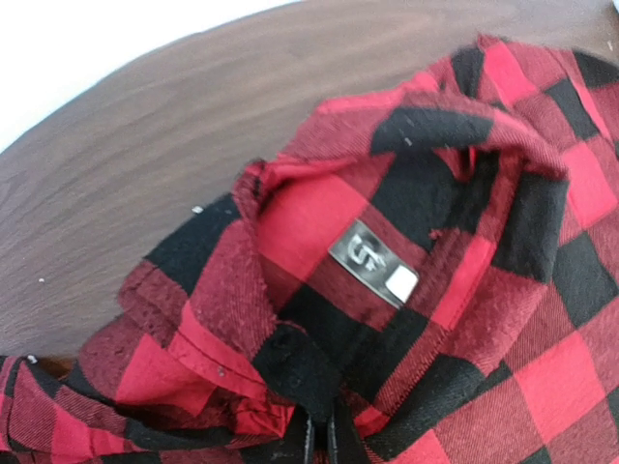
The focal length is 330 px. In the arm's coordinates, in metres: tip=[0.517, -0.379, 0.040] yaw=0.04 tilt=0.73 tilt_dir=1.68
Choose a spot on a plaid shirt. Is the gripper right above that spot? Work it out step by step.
Plaid shirt: pixel (478, 168)
Where the gripper would land: (325, 397)
Gap right in the picture ≈ 0.069 m
Gap up in the picture ≈ 0.092 m
Picture right, in the arm's axes = (cos(yaw), sin(yaw)) = (cos(0.04), sin(0.04)) = (0.999, 0.040)
Picture up, in the arm's axes = (-sin(yaw), cos(yaw)) = (-0.040, 0.999)
Move = gap right × picture right + gap up × picture up = 0.069 × (0.999, 0.040) + 0.092 × (-0.040, 0.999) = (0.065, 0.095) m
New position = tip + move = (0.517, -0.379) + (0.065, 0.095) = (0.582, -0.284) m
Distance to move = √(0.065² + 0.095²) = 0.115 m
Lined up (within 0.02 m)? 0.115 ≥ 0.02, so no
